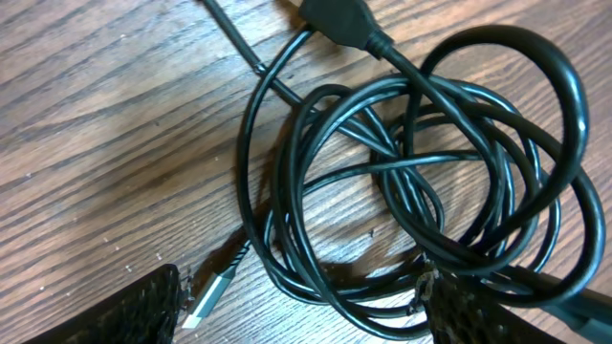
claw alignment to the thick black plug near (340, 19) (inches; count right and up as positive) ... (+0.5, +2.9)
planar fingertip move to the silver-tipped plug near (207, 305) (inches; count right and up as positive) ... (-1.7, -1.5)
